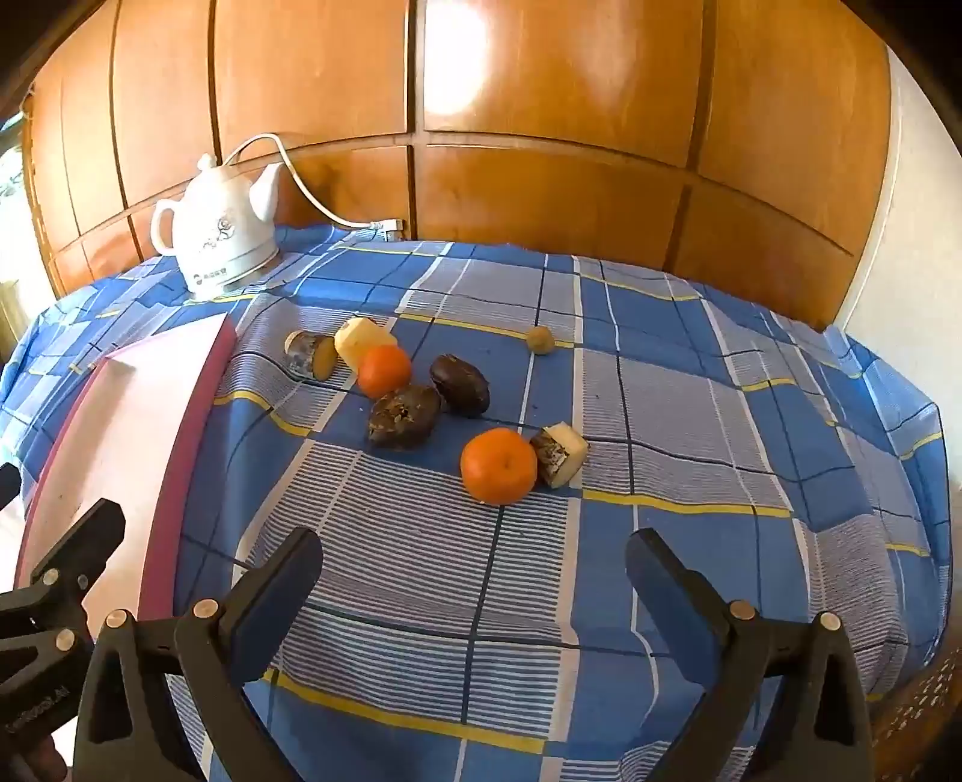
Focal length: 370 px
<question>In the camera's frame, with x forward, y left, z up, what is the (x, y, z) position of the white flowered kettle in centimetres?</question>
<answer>(32.7, 30.6, 25.6)</answer>
